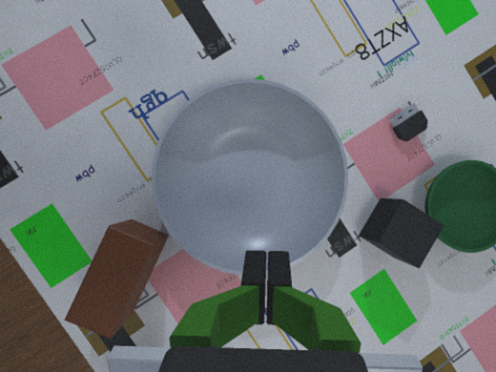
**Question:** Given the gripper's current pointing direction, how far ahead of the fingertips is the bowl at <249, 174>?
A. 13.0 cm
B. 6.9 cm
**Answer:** A.

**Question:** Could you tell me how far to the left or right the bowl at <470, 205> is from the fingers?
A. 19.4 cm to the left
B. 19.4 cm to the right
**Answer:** B.

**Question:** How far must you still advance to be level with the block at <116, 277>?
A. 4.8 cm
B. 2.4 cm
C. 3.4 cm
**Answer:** A.

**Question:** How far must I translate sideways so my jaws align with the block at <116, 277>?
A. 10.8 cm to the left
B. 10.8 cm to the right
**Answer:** A.

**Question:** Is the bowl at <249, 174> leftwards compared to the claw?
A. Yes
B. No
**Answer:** A.

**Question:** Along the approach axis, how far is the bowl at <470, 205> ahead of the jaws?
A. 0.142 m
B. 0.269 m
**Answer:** A.

